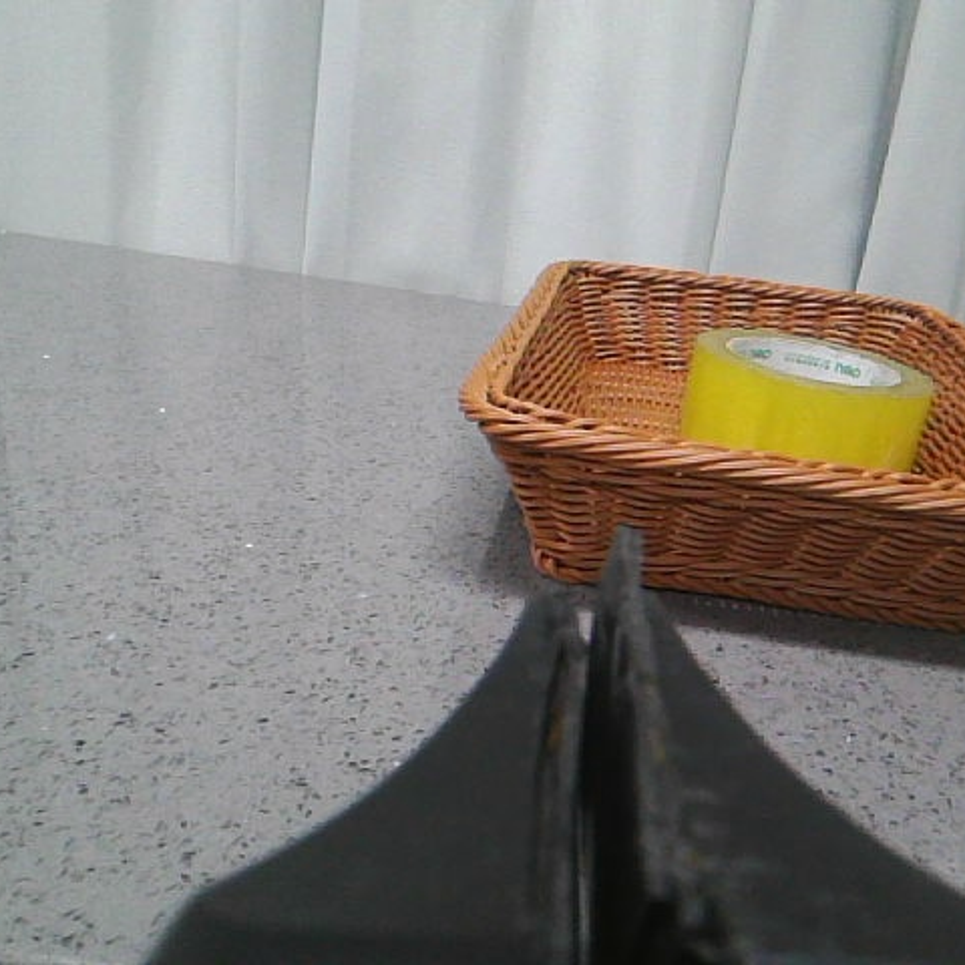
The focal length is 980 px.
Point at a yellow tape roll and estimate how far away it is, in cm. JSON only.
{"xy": [768, 391], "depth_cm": 41.6}
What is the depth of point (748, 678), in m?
0.313
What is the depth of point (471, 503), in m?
0.412
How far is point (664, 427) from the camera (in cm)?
51.0
